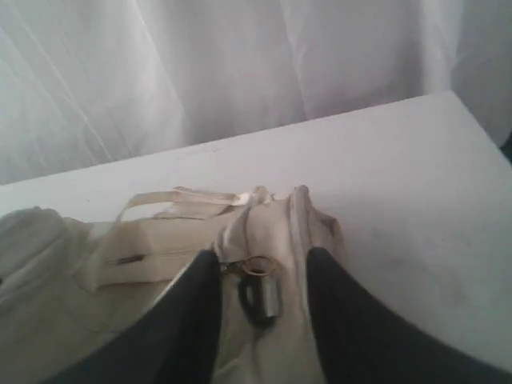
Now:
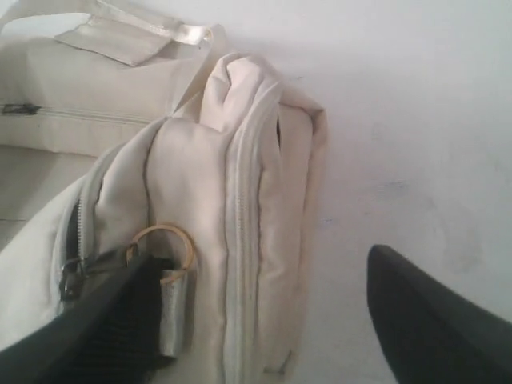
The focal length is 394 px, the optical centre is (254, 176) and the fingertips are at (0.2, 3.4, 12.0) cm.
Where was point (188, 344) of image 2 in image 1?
[281, 310]
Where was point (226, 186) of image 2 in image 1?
[290, 223]
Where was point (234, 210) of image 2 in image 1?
[296, 233]
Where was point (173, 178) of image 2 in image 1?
[260, 229]
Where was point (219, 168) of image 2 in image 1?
[286, 214]
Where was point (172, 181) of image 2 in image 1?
[260, 231]
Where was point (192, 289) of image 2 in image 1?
[279, 282]
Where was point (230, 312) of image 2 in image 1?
[302, 283]
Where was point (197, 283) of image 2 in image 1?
[281, 279]
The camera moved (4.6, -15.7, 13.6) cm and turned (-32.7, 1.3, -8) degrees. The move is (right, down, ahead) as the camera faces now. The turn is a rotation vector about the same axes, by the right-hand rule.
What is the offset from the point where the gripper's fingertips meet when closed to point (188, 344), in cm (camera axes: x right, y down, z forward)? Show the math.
Same point in image 1: (281, 310)
Lens distortion: small
With the camera's turn undone = (281, 310) rotated by (32.7, -1.3, 8) degrees = (269, 81)
Disparity in y = 81 - 344 = -263 px
Pixels from centre = 81 - 176 = -95 px
Depth = (focal length * move down - pixels from centre * move ahead) / disparity = (394 * (-15.7) - (-95) * 13.6) / (-263) = (-6185.8 - (-1292)) / (-263) = -4893.8 / (-263) = 18.6 cm
Right of the camera = (x - centre x) * depth / focal length = (188 - 254) * 18.6 / 394 = -3.1 cm
Down from the camera = (y - centre y) * depth / focal length = (344 - 176) * 18.6 / 394 = 7.9 cm
From the fingertips = (right, down, depth) - fingertips = (-3.1, 7.9, 18.6) - (0.2, 3.4, 12.0) = (-3.3, 4.5, 6.6) cm
Is that point where the fingertips would close? no
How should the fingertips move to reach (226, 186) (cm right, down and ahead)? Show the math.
Same point in image 1: (290, 223)
Lens distortion: small
With the camera's turn undone = (290, 223) rotated by (32.7, -1.3, 8) degrees = (293, -10)
Disparity in y = -10 - 186 = -196 px
Pixels from centre = -10 - 176 = -186 px
Depth = (focal length * move down - pixels from centre * move ahead) / disparity = (394 * (-15.7) - (-186) * 13.6) / (-196) = (-6185.8 - (-2529.6)) / (-196) = -3656.2 / (-196) = 18.7 cm
Right of the camera = (x - centre x) * depth / focal length = (226 - 254) * 18.7 / 394 = -1.3 cm
Down from the camera = (y - centre y) * depth / focal length = (186 - 176) * 18.7 / 394 = 0.5 cm
From the fingertips = (right, down, depth) - fingertips = (-1.3, 0.5, 18.7) - (0.2, 3.4, 12.0) = (-1.5, -2.9, 6.7) cm
Is that point where the fingertips would close? no
